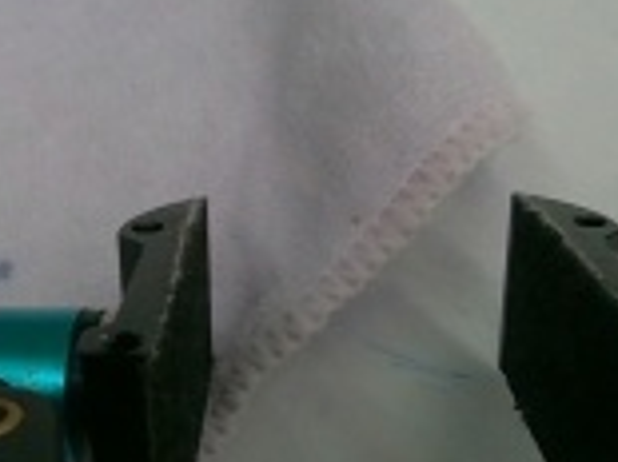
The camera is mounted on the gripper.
### At what distance from the camera does the spot at (416, 420) appear (millimeters)? Number only.
107

### At what distance from the camera does the spot at (129, 89) appear (millimeters)? Number only.
130

### At what distance from the camera does the spot at (388, 157) appear (millimeters)? Number only.
122

